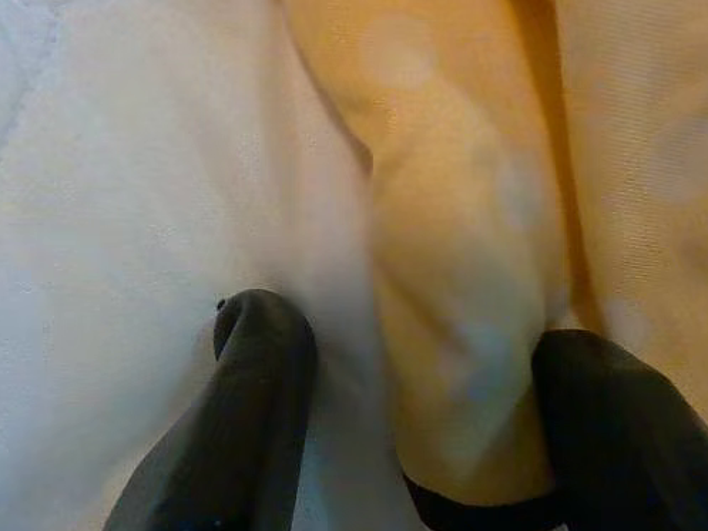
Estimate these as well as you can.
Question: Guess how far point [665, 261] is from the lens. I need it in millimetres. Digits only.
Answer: 91

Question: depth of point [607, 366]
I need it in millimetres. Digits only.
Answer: 78

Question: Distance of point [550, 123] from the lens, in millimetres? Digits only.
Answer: 92

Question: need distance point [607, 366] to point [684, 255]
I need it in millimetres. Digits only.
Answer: 27

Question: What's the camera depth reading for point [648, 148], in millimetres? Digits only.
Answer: 88

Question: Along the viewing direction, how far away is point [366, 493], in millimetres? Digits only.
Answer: 97

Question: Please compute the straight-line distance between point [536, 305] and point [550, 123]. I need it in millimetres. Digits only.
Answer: 29

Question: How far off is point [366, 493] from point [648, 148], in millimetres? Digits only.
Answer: 72

